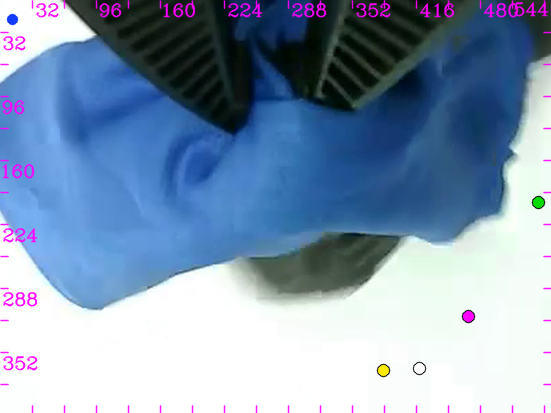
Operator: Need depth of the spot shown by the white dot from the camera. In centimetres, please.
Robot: 42.9 centimeters
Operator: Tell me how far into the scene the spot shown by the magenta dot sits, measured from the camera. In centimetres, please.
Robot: 43.1 centimeters
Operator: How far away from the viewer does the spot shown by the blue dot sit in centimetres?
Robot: 30.5 centimeters
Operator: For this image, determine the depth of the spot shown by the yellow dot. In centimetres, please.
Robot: 42.1 centimeters
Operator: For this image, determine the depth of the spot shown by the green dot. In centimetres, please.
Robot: 42.6 centimeters
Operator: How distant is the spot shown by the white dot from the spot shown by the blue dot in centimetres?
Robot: 33.3 centimeters
